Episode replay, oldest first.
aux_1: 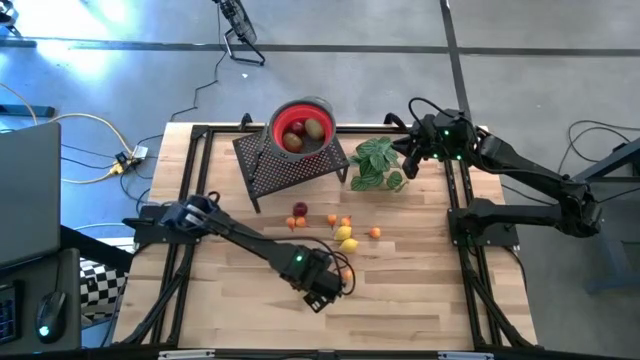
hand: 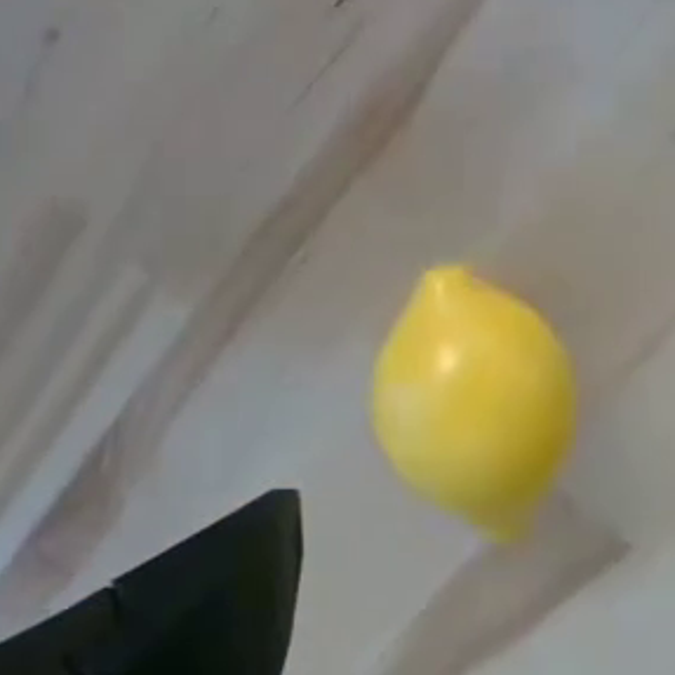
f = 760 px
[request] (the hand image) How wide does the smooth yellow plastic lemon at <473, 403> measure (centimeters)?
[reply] 4.4 cm
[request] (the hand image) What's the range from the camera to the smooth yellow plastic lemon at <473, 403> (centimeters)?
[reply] 14.7 cm
